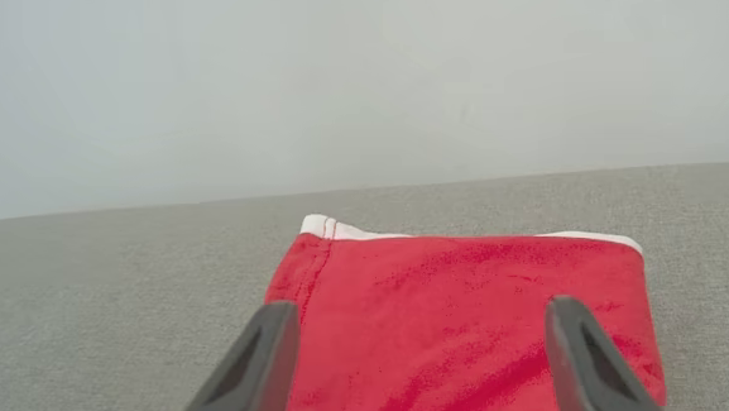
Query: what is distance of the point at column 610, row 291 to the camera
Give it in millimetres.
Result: The point at column 610, row 291 sits about 240 mm away.
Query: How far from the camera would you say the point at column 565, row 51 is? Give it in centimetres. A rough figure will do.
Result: It's about 56 cm away.
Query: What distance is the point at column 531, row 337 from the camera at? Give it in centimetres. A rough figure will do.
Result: Around 23 cm.
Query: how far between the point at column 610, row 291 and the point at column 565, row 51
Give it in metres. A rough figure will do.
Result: Around 0.37 m, point to point.
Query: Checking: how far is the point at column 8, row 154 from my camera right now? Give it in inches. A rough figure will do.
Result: Maybe 32 in.
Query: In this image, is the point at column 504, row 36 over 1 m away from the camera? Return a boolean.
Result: False
